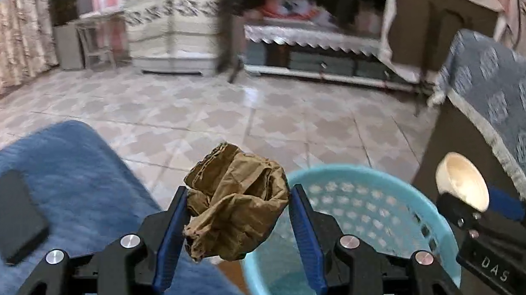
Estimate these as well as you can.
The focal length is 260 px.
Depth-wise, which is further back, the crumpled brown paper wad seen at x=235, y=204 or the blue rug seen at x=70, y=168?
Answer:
The blue rug.
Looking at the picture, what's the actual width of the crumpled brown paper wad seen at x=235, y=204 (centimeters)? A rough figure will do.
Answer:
4 centimeters.
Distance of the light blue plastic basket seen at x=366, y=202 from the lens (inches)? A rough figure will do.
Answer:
13 inches.
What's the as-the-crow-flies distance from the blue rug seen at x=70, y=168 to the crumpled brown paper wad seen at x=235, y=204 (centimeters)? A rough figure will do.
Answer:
32 centimeters.
